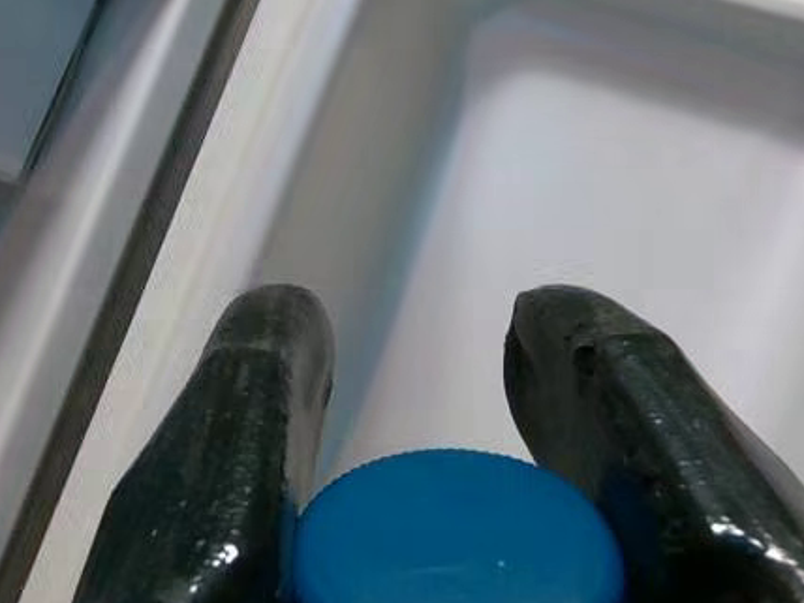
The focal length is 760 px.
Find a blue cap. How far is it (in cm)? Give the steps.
Pixel: (459, 575)
Endpoints: (293, 579), (624, 579)
Apparent size = 624 - 293 = 331 px
Real size ≈ 2.6 cm
Depth = focal length × real size / apparent size = 760 × 2.6 / 331 = 6.0 cm
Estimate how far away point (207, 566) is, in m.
0.053
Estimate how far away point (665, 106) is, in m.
0.205
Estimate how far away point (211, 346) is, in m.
0.076
